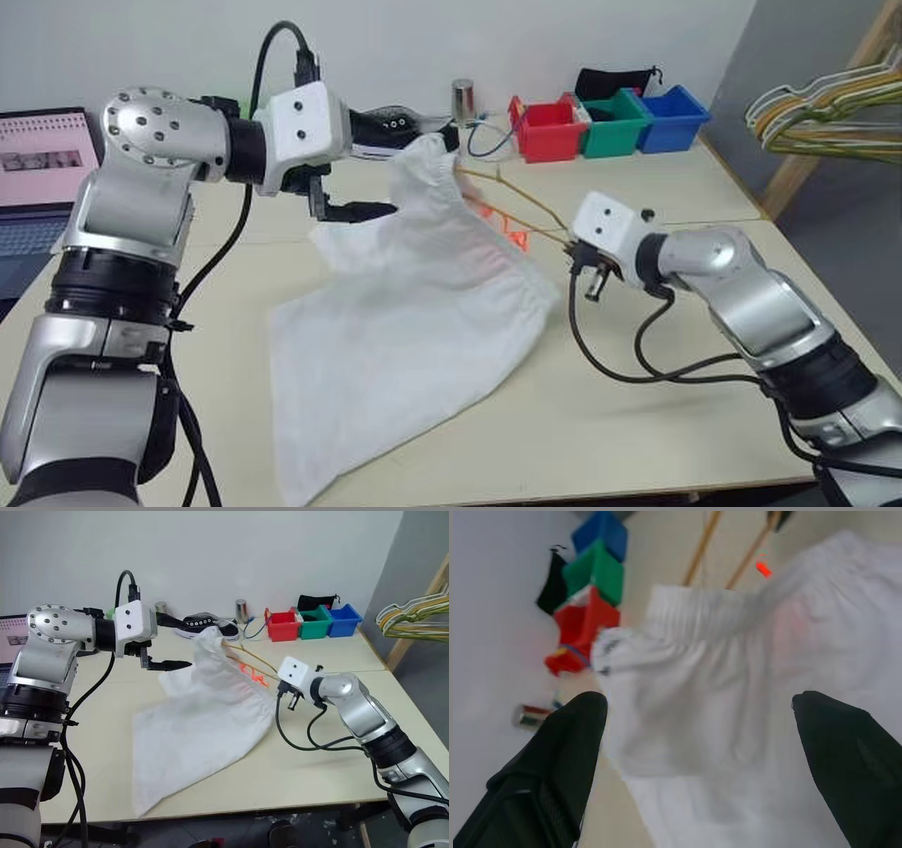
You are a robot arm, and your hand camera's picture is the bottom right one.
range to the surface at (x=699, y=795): 30.4 centimetres.
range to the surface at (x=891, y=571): 25.6 centimetres.
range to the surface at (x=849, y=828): 6.9 centimetres.
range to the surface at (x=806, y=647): 28.3 centimetres.
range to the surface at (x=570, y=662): 54.6 centimetres.
